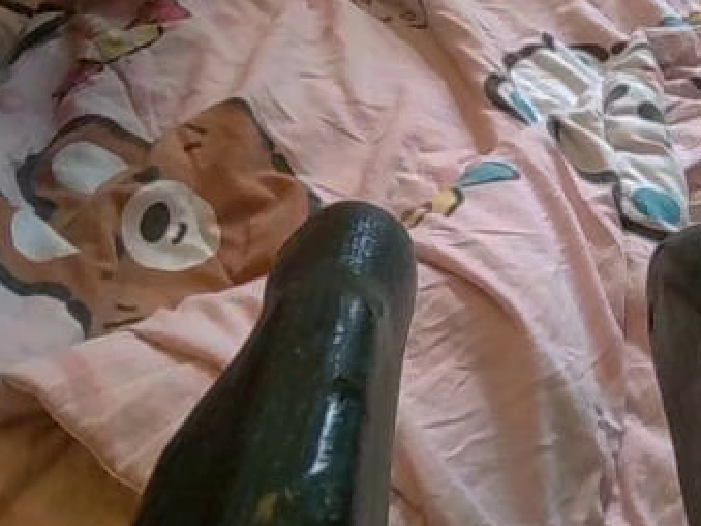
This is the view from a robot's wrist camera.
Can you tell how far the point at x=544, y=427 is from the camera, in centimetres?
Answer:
25.3 cm
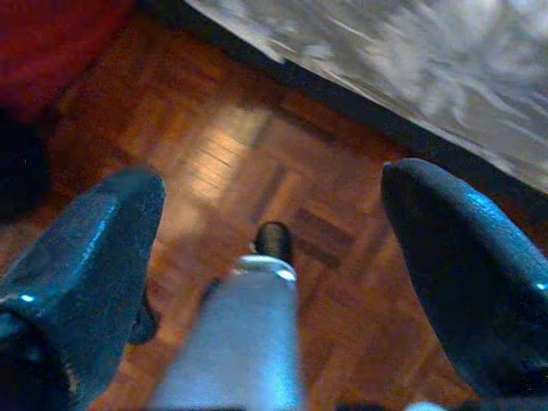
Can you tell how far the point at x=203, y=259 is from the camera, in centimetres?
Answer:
64.6 cm
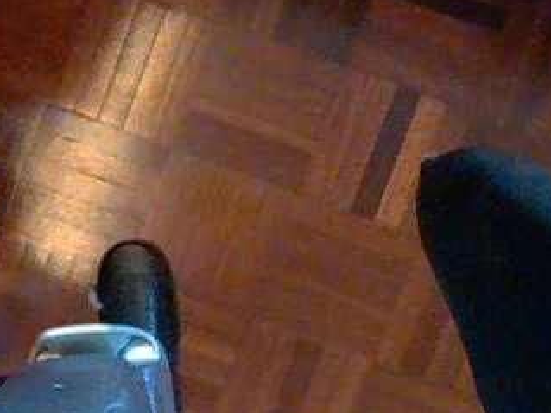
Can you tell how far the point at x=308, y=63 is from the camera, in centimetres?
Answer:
63.3 cm
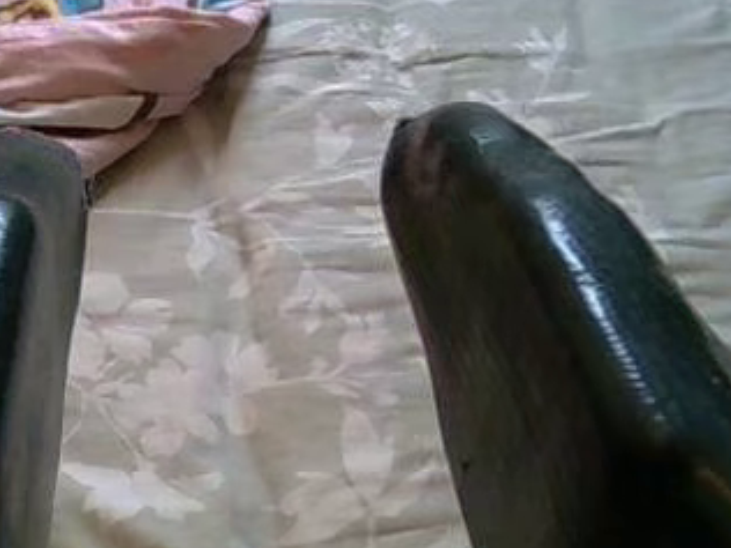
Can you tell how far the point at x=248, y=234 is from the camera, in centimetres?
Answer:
37.7 cm
